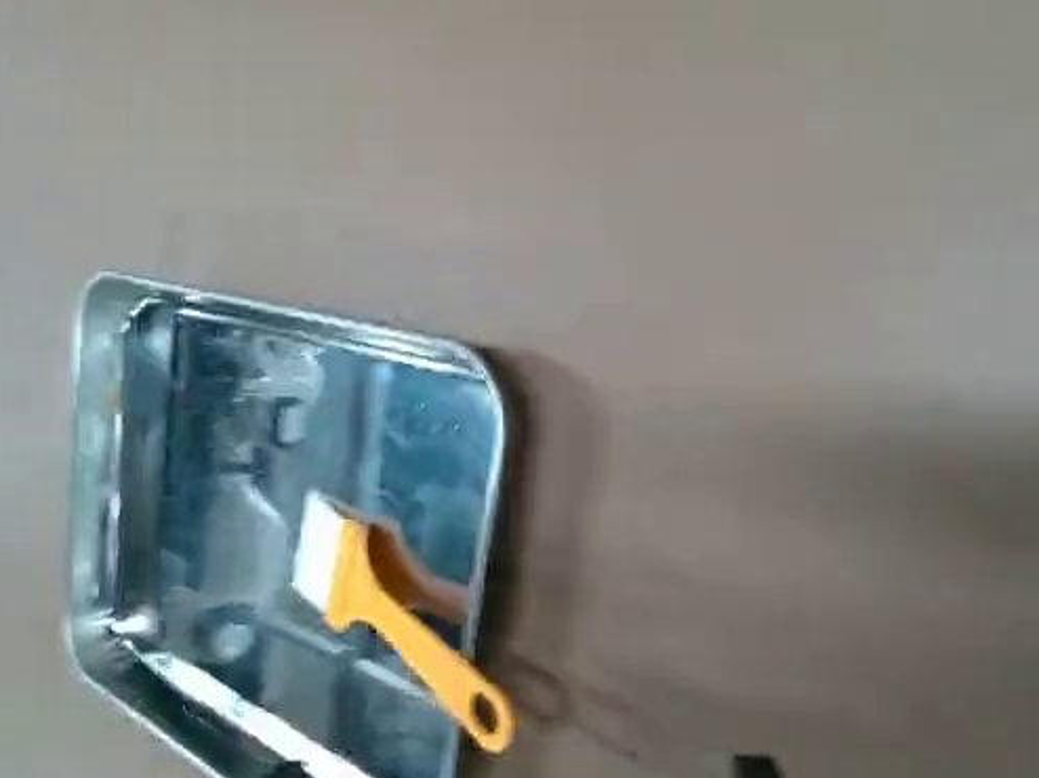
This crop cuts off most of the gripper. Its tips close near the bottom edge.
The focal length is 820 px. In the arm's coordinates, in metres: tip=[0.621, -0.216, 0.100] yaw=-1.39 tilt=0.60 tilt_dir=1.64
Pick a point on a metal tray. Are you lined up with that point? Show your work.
Metal tray: at (221, 406)
Spot straight below the gripper: (737, 654)
Offset right in the picture ≈ -0.247 m
Offset up in the picture ≈ 0.079 m
Picture right, in the arm's axes = (cos(yaw), sin(yaw)) = (cos(-1.39), sin(-1.39)) = (0.180, -0.984)
Picture up, in the arm's axes = (-sin(yaw), cos(yaw)) = (0.984, 0.180)
Move = offset right × picture right + offset up × picture up = -0.247 × (0.180, -0.984) + 0.079 × (0.984, 0.180) = (0.033, 0.257) m
Target = tip + move = (0.621, -0.216) + (0.033, 0.257) = (0.654, 0.041) m
Length of the move = √(0.033² + 0.257²) = 0.259 m
Lined up (within 0.02 m)? 0.259 ≥ 0.02, so no
